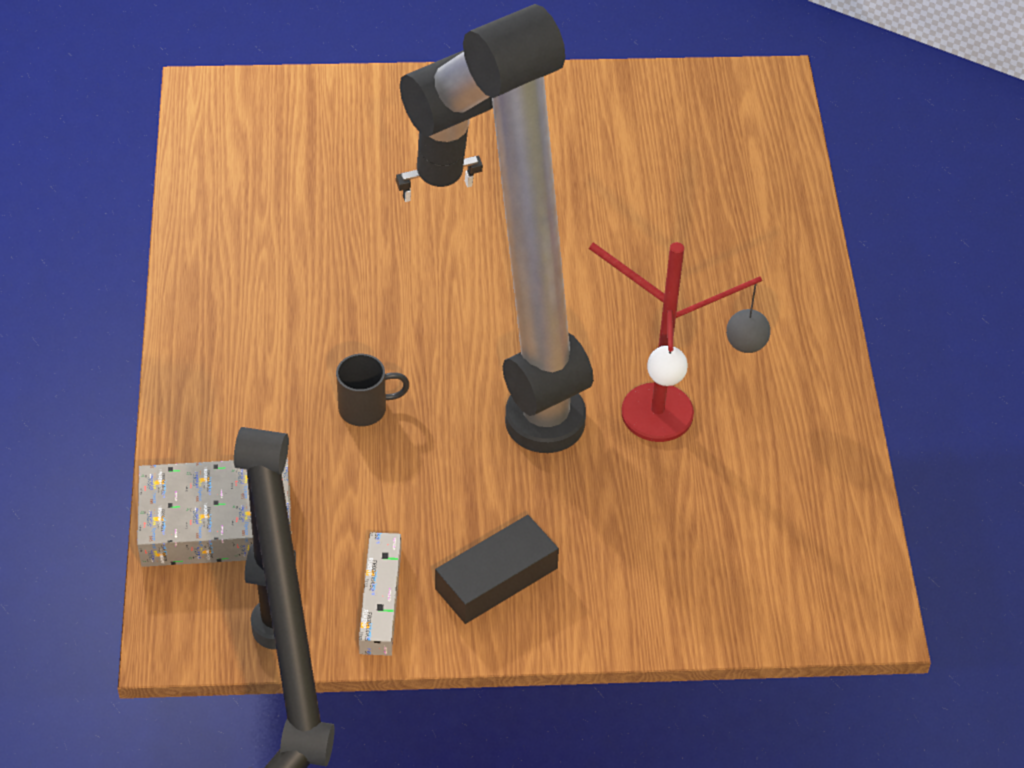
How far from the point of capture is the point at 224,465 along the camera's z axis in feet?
10.536

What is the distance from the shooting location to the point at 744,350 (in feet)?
10.821

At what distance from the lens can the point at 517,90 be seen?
2.891 m

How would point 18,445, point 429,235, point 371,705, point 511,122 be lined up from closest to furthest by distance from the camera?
1. point 511,122
2. point 429,235
3. point 371,705
4. point 18,445

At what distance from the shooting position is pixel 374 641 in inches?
120.05

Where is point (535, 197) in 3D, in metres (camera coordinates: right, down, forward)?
(0.032, -0.255, 3.005)

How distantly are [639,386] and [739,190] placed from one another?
1.562 feet

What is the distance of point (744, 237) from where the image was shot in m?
3.603

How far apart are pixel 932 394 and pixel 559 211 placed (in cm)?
111.8

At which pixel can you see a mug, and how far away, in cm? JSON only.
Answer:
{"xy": [364, 389], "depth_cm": 327.1}

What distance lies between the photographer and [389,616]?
3.073 m

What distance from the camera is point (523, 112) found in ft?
9.560

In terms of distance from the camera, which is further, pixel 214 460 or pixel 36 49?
pixel 36 49

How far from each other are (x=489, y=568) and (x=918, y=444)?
4.801 feet

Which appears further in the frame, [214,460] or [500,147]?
[214,460]

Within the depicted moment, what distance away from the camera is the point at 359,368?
333.7 cm

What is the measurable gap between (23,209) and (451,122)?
184.1 cm

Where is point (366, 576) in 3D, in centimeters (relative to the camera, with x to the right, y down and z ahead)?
(-20.7, 27.3, 311.5)
